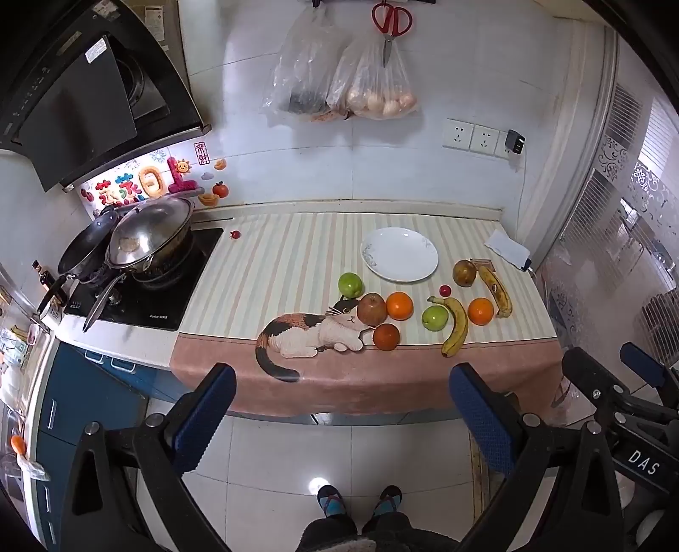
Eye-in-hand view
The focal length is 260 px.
How far is the surface at (230, 190) located from the surface at (516, 381) (mm)? Answer in a sentence.
The segment joining the surface at (230, 190) and the surface at (516, 381) has a length of 1005 millimeters.
Does the surface at (516, 381) appear deeper in the image than the surface at (510, 419)? Reply YES or NO.
YES
What is the distance between the camera and the surface at (230, 190) (mm)? Tell me briefly.
The depth of the surface at (230, 190) is 760 millimeters.
which is nearer, the surface at (419, 430) or the surface at (402, 379)
Answer in a sentence.
Of the two, the surface at (419, 430) and the surface at (402, 379), the one nearest the camera is the surface at (402, 379).
What is the distance between the surface at (419, 430) and the surface at (510, 419), measured point to point (mm)? Answer in a sentence.
The distance from the surface at (419, 430) to the surface at (510, 419) is 1202 millimeters.
I'd like the distance from the camera to the surface at (168, 363). (in mm) Answer in a sentence.
The photo places the surface at (168, 363) at a depth of 493 millimeters.
